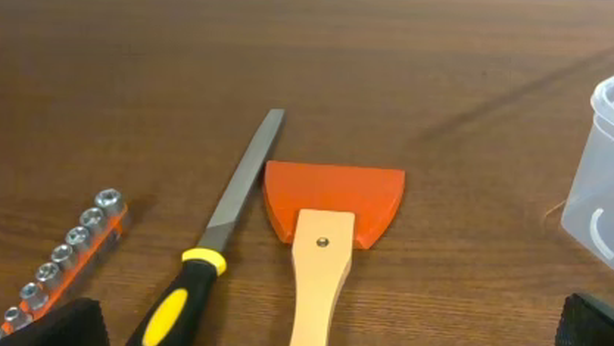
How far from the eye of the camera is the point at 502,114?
1.272ft

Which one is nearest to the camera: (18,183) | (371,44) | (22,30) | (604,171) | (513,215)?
(604,171)

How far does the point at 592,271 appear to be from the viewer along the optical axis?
0.897 ft

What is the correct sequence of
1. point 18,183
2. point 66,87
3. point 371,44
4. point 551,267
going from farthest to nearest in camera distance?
point 371,44
point 66,87
point 18,183
point 551,267

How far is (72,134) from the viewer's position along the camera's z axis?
15.39 inches

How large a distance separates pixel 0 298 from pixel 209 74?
24.8 centimetres

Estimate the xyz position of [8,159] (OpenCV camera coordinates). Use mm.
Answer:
(-224, -10, 371)

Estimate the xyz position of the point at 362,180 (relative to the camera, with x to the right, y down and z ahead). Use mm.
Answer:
(39, 5, 327)

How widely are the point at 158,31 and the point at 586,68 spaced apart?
1.432 ft

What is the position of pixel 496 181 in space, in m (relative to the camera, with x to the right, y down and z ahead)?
(0.134, 0.006, 0.331)

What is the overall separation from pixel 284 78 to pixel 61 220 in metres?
0.22

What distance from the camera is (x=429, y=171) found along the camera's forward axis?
0.34m

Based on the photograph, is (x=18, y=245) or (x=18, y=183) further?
(x=18, y=183)

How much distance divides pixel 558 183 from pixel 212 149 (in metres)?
0.25

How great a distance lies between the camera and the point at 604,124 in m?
0.23

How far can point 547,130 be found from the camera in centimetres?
36.9

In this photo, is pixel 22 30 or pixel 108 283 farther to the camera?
pixel 22 30

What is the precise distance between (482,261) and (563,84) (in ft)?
0.74

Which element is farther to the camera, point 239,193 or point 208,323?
point 239,193

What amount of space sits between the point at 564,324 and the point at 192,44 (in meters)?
0.46

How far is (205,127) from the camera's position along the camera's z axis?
1.280 feet

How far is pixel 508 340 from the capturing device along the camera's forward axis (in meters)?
0.25

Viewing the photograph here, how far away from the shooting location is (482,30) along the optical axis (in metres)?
0.49
